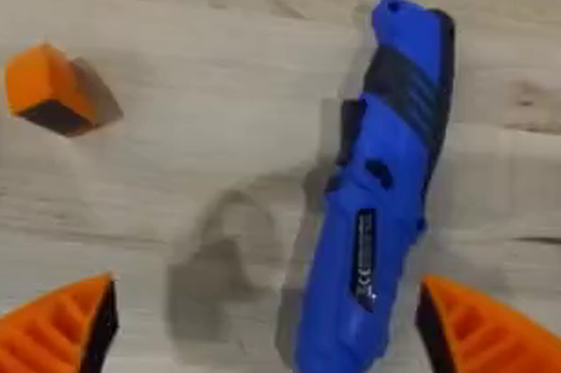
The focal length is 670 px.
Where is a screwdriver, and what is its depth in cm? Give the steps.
Position in the image: (375, 205)
Edges: (323, 203), (425, 225)
Size in the image = √((425 - 323)² + (225 - 203)²) = 104 px
Real size ≈ 5.4 cm
Depth = focal length × real size / size in the image = 670 × 5.4 / 104 = 34.8 cm
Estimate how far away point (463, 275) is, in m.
0.377
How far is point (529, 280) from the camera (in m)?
0.377
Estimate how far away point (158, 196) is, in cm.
37.3
